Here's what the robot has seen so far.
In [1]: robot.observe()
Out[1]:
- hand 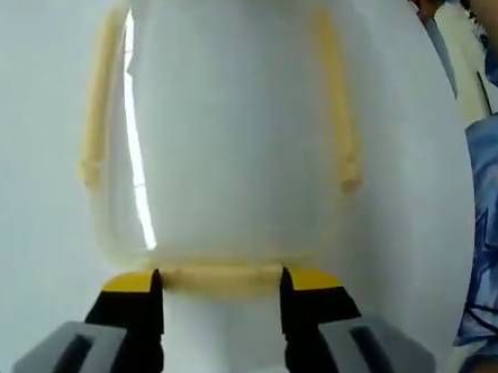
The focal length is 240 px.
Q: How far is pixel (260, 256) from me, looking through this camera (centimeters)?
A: 13.0
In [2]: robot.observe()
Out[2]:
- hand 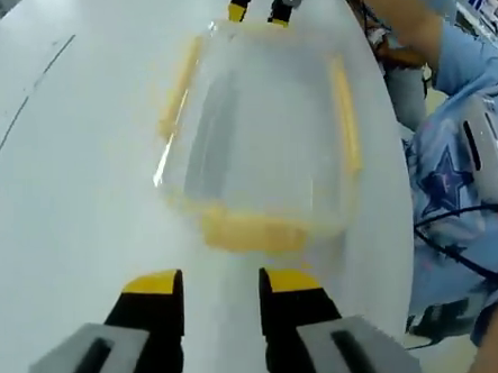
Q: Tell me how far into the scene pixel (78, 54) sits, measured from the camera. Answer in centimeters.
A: 26.4
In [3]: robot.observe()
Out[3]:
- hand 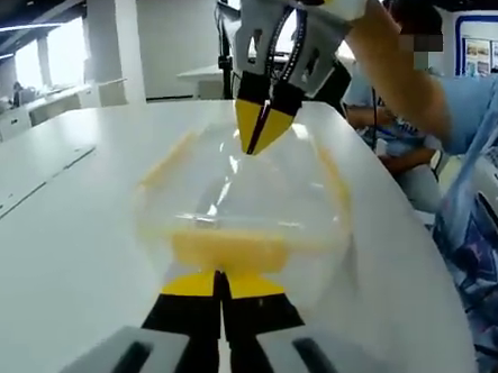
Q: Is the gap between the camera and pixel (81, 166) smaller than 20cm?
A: Nope
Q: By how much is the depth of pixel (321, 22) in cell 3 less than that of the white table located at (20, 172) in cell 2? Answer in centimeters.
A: 6.0
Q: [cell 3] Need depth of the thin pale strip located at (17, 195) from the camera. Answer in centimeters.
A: 26.2
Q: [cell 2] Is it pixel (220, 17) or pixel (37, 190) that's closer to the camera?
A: pixel (37, 190)
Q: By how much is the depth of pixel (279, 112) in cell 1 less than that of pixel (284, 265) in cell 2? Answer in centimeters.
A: 7.0
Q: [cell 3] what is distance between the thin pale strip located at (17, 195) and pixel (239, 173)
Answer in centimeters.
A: 38.9
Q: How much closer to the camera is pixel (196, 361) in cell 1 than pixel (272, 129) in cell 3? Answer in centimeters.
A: 5.6
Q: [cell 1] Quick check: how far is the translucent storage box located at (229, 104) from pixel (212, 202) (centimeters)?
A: 5.6
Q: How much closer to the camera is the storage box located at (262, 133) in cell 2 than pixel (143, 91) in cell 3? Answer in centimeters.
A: 390.6
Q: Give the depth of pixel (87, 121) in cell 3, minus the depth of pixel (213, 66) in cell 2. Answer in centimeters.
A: 38.6
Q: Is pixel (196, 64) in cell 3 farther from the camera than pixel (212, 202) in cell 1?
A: Yep
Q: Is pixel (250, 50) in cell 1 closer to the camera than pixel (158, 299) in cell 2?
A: Nope
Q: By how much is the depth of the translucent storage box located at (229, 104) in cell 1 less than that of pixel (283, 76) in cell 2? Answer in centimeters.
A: 15.1
